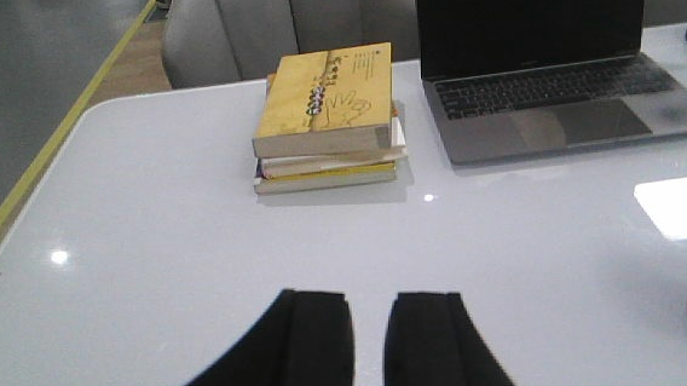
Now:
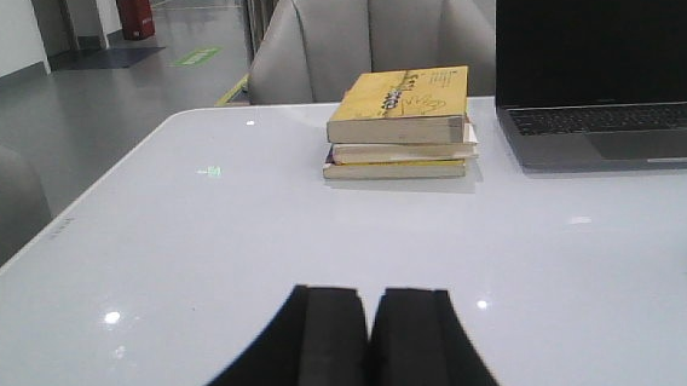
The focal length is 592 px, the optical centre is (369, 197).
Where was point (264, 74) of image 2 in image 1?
[178, 44]
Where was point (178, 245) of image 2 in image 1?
[116, 300]
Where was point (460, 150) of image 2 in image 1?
[389, 153]
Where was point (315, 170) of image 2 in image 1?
[246, 181]
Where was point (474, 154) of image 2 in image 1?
[404, 155]
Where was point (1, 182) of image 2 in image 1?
out of view
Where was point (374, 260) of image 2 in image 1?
hidden
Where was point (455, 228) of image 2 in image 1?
[390, 250]
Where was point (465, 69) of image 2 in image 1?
[388, 48]
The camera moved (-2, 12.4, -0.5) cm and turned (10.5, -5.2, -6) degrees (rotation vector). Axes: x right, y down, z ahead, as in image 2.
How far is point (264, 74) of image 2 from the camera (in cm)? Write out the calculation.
In image 1: (178, 44)
Lens distortion: small
Without the rotation = (178, 44) rotated by (-10.5, 5.2, 6) degrees = (251, 143)
Disparity in y = 143 - 74 = 69 px
Pixels from centre = 143 - 197 = -54 px
Depth = (focal length * move down - pixels from centre * move ahead) / disparity = (592 * 12.4 - (-54) * (-0.5)) / 69 = (7340.8 - 27) / 69 = 7313.8 / 69 = 106.0 cm
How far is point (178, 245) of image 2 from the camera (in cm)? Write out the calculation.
In image 1: (116, 300)
Lens distortion: small
Without the rotation = (116, 300) rotated by (-10.5, 5.2, 6) degrees = (153, 386)
Disparity in y = 386 - 245 = 141 px
Pixels from centre = 386 - 197 = 189 px
Depth = (focal length * move down - pixels from centre * move ahead) / disparity = (592 * 12.4 - 189 * (-0.5)) / 141 = (7340.8 - (-94.5)) / 141 = 7435.3 / 141 = 52.7 cm
